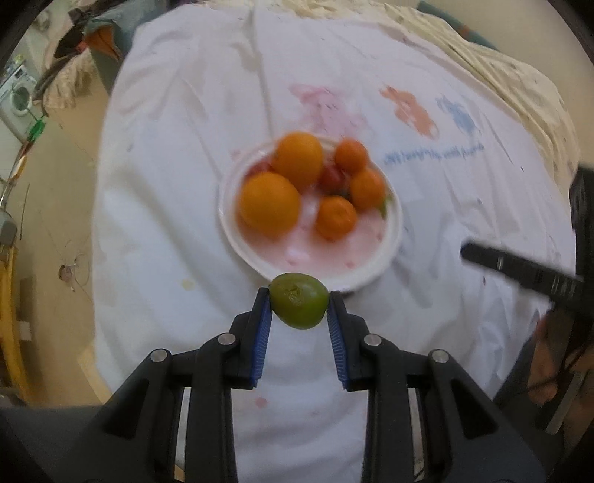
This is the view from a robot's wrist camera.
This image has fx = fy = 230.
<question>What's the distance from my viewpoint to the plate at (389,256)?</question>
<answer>21.7 cm</answer>
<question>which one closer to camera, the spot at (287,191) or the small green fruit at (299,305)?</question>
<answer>The small green fruit at (299,305)</answer>
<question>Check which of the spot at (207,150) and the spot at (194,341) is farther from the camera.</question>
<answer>The spot at (207,150)</answer>
